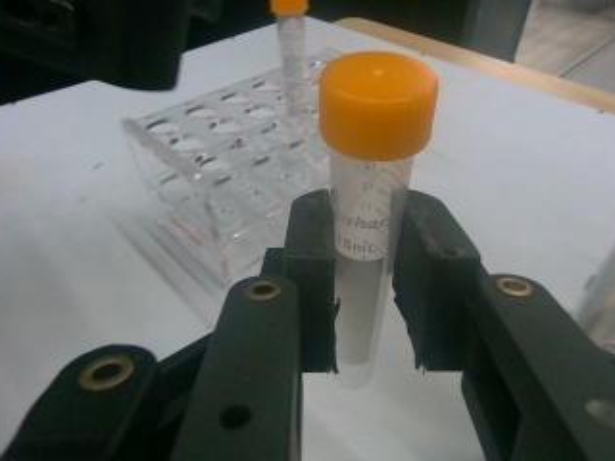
**Question:** How far into the scene is the surface at (450,123), counting from the camera? Answer in centimetres.
**Answer:** 36.3 centimetres

**Question:** Which one is more distant from the lens: the surface at (308,321) or the surface at (204,308)?
**Answer:** the surface at (204,308)

**Question:** ok so the surface at (200,118) and the surface at (460,329), which one is further away from the camera in this shot
**Answer:** the surface at (200,118)

**Question:** What's farther from the viewpoint: the surface at (262,239) or the surface at (456,410)?
**Answer:** the surface at (262,239)

**Question:** Straight-line distance, the surface at (200,118) to the surface at (450,123)? Answer in centimetres.
**Answer:** 22.6 centimetres

**Question:** I want to know how far the surface at (460,329) is from the surface at (308,321). Answer in centimetres.
**Answer:** 2.9 centimetres

